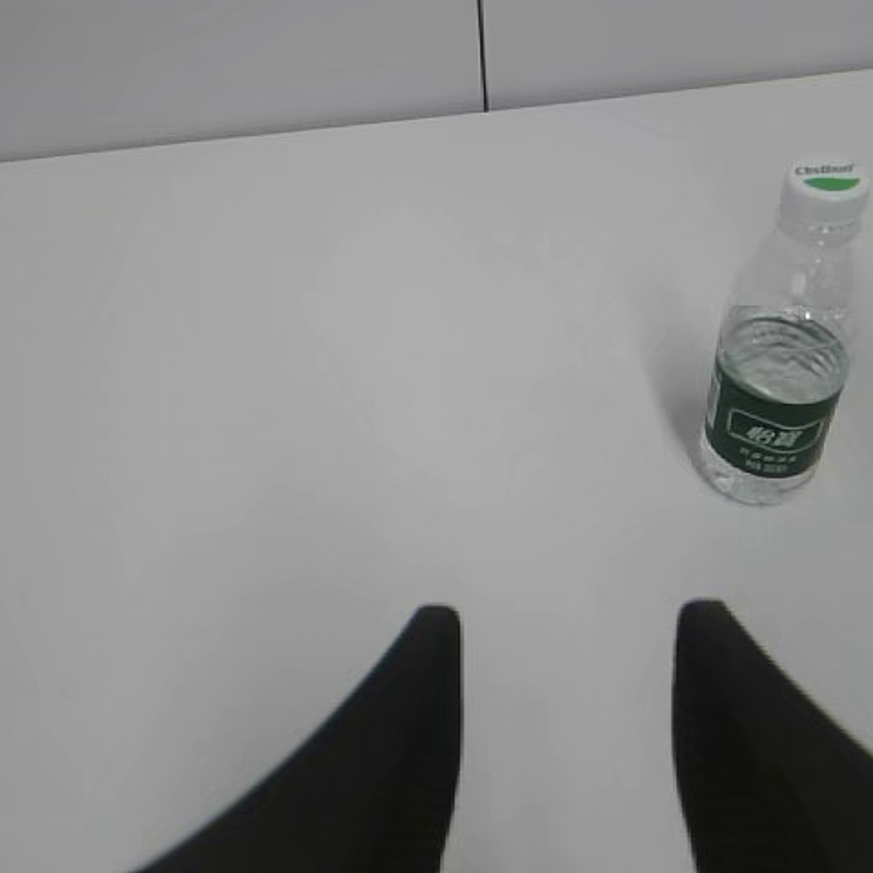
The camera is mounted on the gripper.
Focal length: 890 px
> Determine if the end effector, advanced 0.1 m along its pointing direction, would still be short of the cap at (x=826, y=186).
yes
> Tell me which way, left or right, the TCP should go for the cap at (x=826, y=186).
Going by the photo, right.
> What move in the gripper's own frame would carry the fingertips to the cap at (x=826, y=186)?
It's 0.096 m to the right, 0.035 m up and 0.235 m forward.
